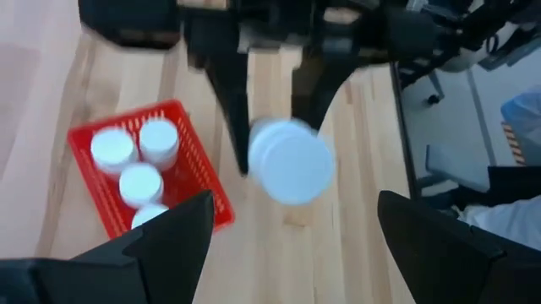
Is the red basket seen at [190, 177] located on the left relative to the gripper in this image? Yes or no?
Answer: yes
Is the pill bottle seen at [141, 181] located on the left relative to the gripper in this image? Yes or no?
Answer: yes
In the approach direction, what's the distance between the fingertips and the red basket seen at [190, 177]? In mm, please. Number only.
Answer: 210
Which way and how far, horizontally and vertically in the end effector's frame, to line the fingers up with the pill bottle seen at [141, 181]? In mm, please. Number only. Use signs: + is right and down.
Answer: -132, 54
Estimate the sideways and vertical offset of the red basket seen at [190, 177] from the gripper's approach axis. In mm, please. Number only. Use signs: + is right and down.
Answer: -112, 86
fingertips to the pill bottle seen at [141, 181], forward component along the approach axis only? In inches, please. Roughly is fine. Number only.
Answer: 5
